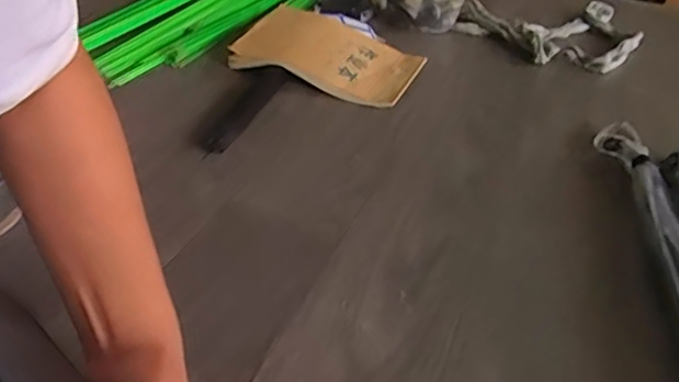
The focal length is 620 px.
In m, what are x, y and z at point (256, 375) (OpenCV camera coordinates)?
(-0.062, 0.136, 0.455)

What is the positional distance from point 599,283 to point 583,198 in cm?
15.5

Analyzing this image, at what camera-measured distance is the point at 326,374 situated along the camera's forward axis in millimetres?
471

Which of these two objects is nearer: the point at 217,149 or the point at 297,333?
the point at 297,333

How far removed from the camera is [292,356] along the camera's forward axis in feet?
1.567

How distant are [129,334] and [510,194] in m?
0.525

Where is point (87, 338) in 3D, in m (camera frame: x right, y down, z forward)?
(-0.141, 0.082, 0.335)

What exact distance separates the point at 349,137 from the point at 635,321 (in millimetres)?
385

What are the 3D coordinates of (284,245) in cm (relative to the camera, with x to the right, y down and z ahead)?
(-5.4, 5.3, 60.5)

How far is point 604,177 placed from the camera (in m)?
0.760

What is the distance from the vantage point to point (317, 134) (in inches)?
31.07

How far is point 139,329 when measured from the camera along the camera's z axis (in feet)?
1.081

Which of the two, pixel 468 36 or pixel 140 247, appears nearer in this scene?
pixel 140 247

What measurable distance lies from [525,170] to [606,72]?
333 mm

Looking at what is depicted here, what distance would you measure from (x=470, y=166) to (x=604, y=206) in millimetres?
157

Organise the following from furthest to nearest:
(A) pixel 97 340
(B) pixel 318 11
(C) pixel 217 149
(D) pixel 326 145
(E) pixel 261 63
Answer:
(B) pixel 318 11 > (E) pixel 261 63 > (D) pixel 326 145 > (C) pixel 217 149 > (A) pixel 97 340

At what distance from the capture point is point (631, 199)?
0.714 m

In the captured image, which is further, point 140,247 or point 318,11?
point 318,11

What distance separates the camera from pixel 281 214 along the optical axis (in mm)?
640

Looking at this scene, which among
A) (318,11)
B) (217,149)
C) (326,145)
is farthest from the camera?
(318,11)

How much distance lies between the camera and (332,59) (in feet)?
2.971

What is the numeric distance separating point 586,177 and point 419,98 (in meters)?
0.252

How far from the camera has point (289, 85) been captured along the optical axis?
2.831 feet
